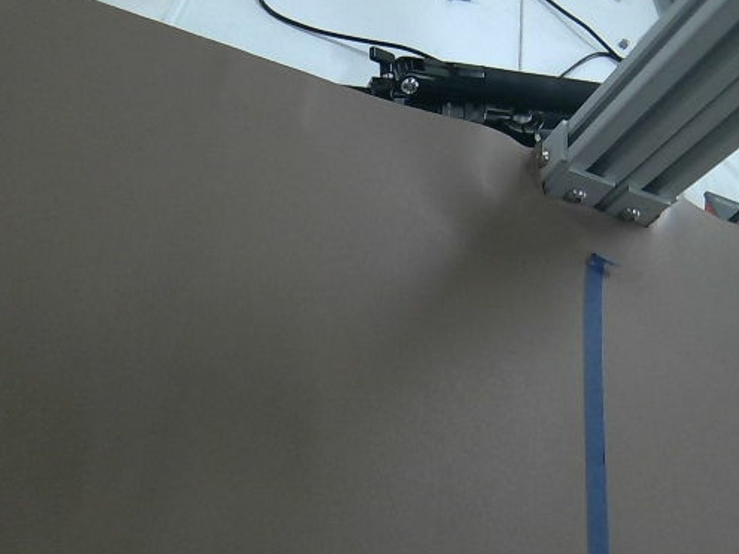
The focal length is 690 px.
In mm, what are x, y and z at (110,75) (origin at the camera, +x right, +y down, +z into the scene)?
(-115, -90, 312)

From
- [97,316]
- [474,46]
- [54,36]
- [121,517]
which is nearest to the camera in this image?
[121,517]

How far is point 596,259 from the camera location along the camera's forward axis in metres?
0.355

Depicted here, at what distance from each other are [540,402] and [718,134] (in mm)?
146

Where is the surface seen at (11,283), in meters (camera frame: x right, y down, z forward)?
(-0.132, 0.003, 0.255)

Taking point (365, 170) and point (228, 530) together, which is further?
point (365, 170)

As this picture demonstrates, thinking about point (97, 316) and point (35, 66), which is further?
point (35, 66)

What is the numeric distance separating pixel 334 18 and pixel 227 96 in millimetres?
235

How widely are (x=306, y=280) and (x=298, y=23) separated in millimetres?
292

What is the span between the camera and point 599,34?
635mm

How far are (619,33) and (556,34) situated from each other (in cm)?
7.6

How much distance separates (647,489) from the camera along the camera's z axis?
303 mm

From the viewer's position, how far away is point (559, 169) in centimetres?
35.0

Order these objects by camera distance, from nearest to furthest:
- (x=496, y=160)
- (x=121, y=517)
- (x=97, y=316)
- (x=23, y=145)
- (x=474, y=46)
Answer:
1. (x=121, y=517)
2. (x=97, y=316)
3. (x=23, y=145)
4. (x=496, y=160)
5. (x=474, y=46)

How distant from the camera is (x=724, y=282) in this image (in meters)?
0.380

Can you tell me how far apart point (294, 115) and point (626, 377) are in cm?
20.2

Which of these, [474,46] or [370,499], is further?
[474,46]

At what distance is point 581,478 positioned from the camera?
0.966 ft

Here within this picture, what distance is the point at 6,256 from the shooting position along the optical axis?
10.22 inches

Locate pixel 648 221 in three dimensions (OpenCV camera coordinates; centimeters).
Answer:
(14.9, -3.0, 37.0)

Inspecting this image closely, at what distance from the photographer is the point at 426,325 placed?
30.5 cm

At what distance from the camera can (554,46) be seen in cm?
60.6
